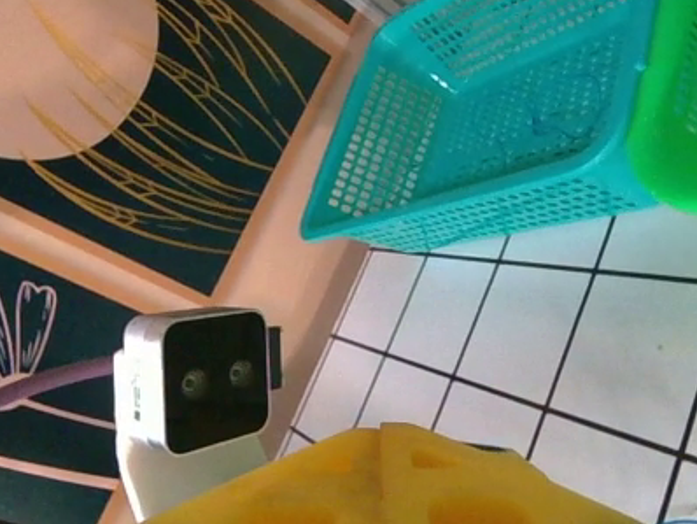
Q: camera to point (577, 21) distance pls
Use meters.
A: About 0.590 meters.
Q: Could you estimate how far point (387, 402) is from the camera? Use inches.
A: About 23.7 inches.
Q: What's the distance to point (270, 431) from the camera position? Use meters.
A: About 0.747 meters.
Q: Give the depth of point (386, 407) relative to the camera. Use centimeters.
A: About 60.0 centimeters.
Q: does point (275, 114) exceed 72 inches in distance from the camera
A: Nope.
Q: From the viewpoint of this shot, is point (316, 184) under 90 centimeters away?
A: Yep.
